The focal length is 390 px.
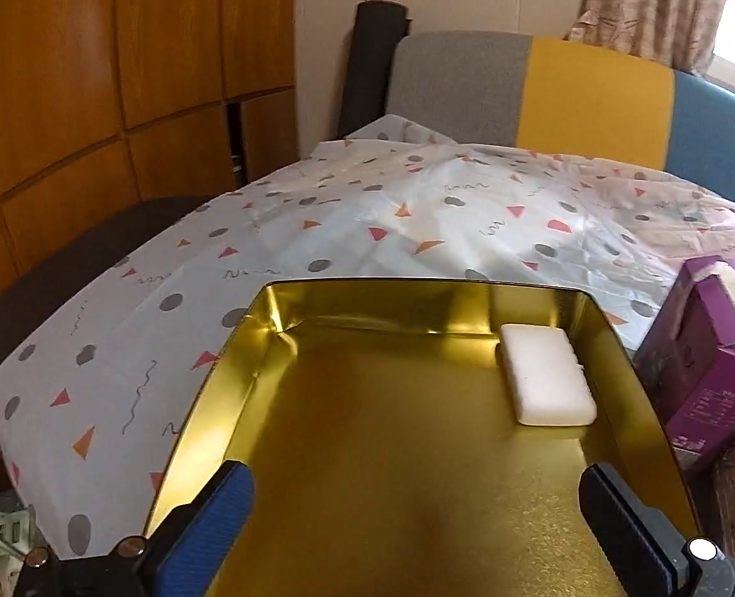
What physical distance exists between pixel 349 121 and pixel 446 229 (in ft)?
2.823

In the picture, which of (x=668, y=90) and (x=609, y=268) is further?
(x=668, y=90)

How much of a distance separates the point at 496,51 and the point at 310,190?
0.654 m

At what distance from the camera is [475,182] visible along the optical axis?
572 mm

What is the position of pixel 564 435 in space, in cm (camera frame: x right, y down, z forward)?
(13.5, 9.2, 23.2)

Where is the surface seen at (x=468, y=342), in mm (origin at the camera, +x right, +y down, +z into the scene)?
(86, 37, 324)

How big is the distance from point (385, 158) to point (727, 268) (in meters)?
0.717

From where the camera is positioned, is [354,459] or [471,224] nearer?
[354,459]

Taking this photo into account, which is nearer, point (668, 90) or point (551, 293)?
point (551, 293)

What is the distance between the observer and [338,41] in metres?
1.226

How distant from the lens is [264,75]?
121.0 cm

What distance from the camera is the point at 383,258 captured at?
0.438 metres

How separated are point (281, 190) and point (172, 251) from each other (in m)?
0.255

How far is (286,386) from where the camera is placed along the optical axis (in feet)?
0.969

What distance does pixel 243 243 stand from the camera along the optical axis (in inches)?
19.75

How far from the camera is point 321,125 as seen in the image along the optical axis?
4.724 ft

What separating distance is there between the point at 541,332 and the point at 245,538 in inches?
10.49

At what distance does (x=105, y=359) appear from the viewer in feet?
1.108

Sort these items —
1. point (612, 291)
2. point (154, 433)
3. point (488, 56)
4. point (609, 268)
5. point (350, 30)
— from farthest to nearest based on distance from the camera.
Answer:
1. point (350, 30)
2. point (488, 56)
3. point (609, 268)
4. point (612, 291)
5. point (154, 433)

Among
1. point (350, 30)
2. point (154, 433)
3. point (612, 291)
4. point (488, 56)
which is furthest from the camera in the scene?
point (350, 30)

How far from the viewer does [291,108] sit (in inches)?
54.78

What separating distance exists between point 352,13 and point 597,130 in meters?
0.948

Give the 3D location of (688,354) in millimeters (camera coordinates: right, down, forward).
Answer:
(192, 28, 176)
